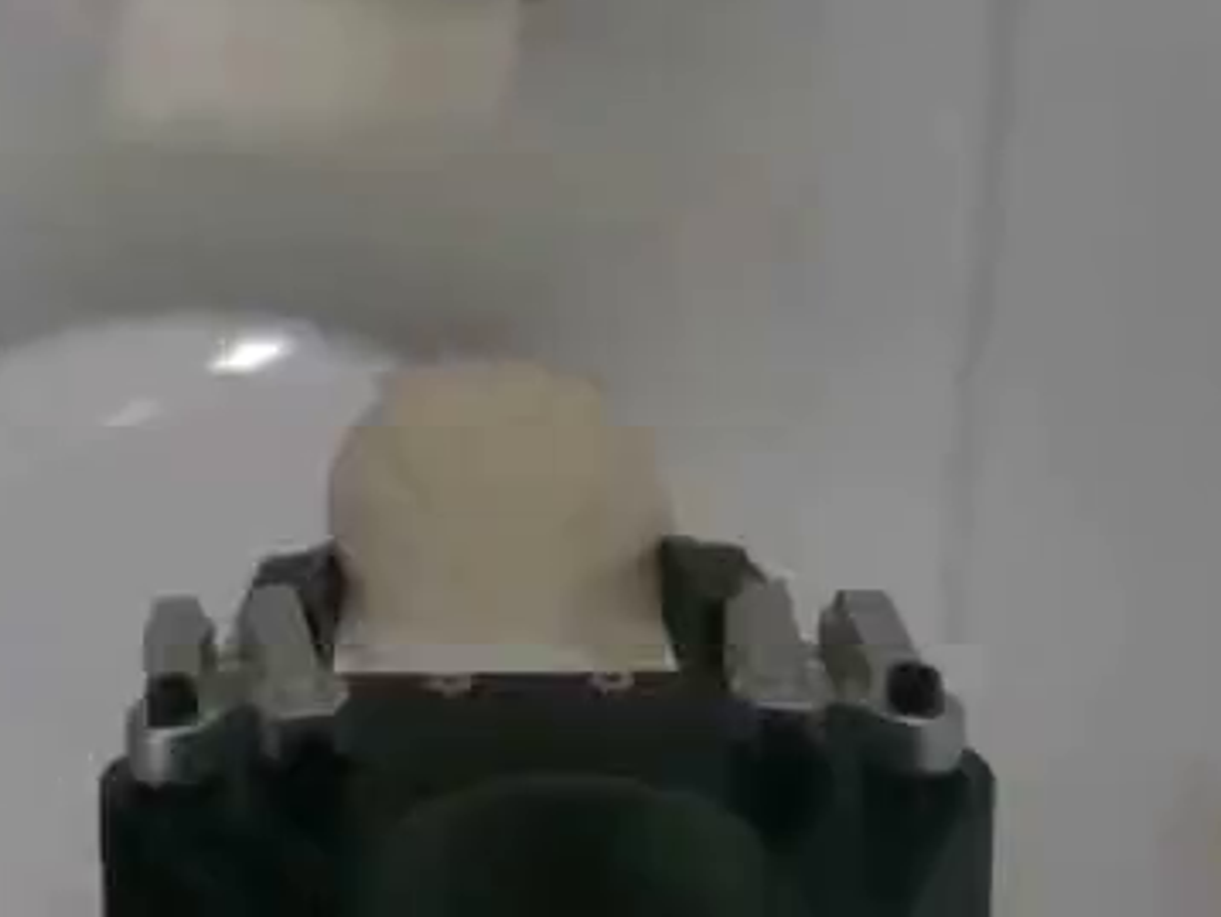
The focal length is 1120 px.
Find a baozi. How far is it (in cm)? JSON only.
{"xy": [489, 499], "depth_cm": 18.7}
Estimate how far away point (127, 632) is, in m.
0.390
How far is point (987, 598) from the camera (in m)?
0.482
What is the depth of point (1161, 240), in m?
0.509
